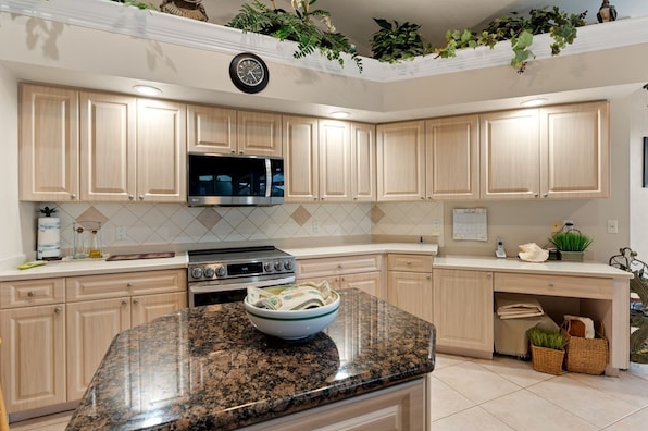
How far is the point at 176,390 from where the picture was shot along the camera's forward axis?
2.49ft

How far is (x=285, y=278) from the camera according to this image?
9.20 feet

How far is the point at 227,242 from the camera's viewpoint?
10.6 ft

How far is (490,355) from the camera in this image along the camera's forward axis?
297 cm

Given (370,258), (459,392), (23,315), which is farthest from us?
(370,258)

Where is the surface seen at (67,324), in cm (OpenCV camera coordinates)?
(-170, 73, 215)

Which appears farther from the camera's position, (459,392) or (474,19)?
(474,19)

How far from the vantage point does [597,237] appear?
3.13 metres

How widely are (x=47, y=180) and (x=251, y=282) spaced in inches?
64.5

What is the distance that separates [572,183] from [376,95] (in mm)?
1908

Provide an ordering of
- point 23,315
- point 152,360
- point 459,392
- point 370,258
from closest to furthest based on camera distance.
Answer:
point 152,360, point 23,315, point 459,392, point 370,258

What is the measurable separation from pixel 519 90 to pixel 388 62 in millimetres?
1151

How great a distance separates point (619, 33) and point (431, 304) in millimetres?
2599

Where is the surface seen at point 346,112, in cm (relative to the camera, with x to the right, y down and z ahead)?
(21, -99, 321)

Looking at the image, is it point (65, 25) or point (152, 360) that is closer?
point (152, 360)

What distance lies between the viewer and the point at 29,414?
6.94ft

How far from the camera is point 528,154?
308 centimetres

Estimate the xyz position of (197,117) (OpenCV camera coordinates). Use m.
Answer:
(-1.08, -0.83, 2.81)

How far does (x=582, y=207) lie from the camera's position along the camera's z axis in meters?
3.19

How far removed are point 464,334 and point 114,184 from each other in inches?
127

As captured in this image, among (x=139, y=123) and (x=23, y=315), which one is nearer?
(x=23, y=315)

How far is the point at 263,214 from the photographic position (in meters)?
3.42

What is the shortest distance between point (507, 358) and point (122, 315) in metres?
3.21
